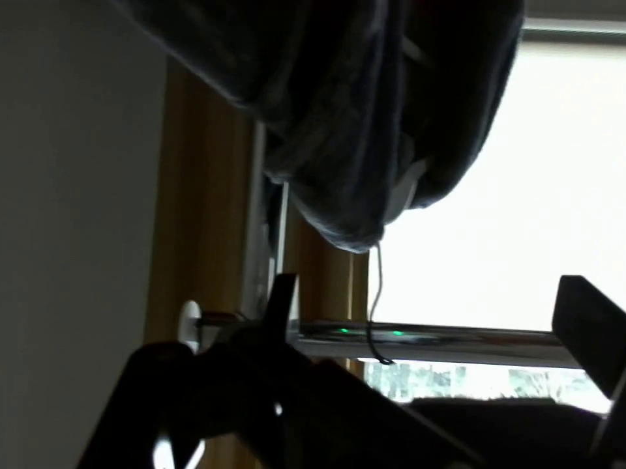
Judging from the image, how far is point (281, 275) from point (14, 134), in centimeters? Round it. About 135 centimeters.
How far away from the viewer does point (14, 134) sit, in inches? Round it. About 49 inches.
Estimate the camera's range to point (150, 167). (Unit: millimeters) About 1241 millimeters.
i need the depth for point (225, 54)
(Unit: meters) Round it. About 0.20 meters.
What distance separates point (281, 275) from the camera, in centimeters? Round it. About 15 centimeters.
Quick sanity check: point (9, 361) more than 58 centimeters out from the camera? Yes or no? Yes.
